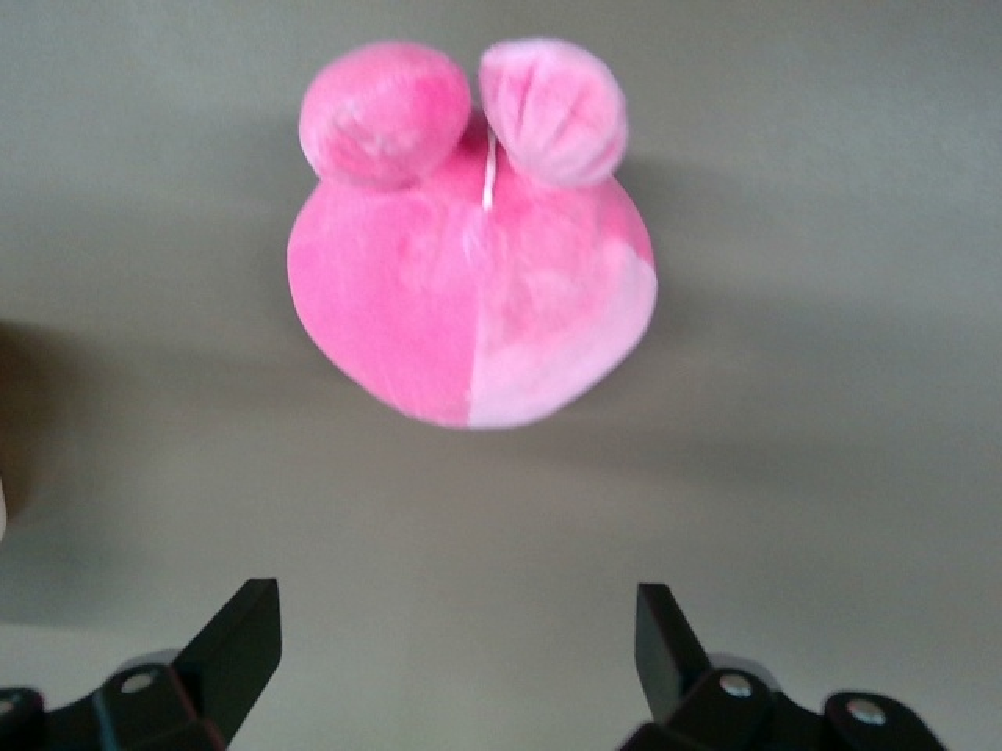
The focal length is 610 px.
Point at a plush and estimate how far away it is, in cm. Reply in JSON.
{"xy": [472, 258], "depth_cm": 23.1}
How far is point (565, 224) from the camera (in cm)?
23.6
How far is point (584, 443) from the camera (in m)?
0.419
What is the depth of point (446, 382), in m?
0.266
